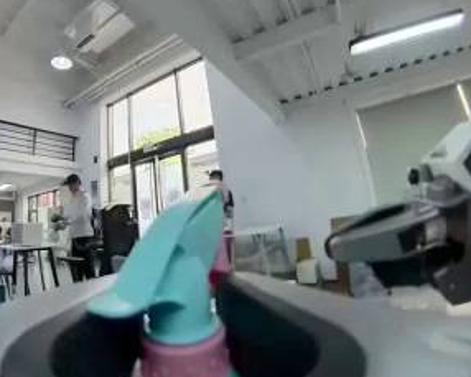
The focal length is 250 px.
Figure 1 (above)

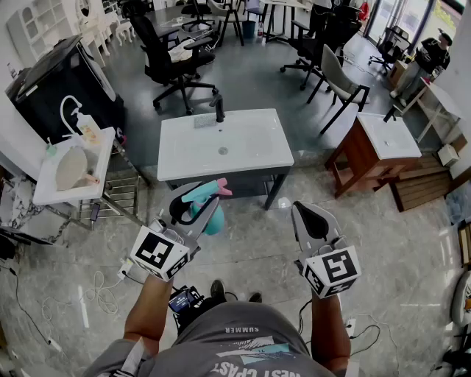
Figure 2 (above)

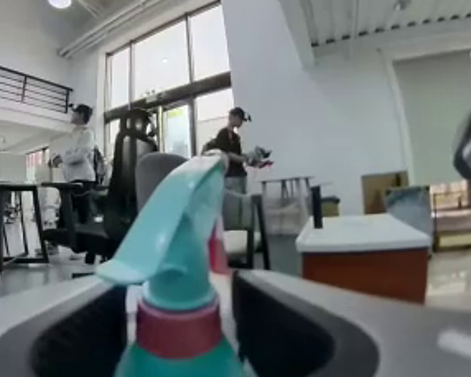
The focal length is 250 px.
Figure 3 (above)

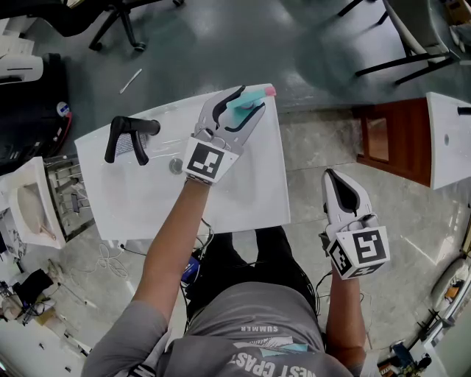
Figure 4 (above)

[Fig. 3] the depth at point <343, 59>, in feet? Approx. 10.5ft.
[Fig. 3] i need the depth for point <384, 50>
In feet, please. Approx. 9.9ft.
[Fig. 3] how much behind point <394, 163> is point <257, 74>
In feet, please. Approx. 1.6ft.
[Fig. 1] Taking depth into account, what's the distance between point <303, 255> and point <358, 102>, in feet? Approx. 7.9ft.
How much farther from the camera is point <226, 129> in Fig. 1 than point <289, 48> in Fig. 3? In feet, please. 2.9ft.
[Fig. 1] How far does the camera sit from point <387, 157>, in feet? Approx. 11.6ft.
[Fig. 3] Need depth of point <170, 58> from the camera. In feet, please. Approx. 14.6ft.
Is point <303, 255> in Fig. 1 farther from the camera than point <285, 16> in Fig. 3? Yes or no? Yes.
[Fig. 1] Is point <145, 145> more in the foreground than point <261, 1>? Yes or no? No.
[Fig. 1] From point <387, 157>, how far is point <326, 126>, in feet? Approx. 3.3ft.
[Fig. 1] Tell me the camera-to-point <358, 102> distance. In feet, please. Approx. 11.7ft.
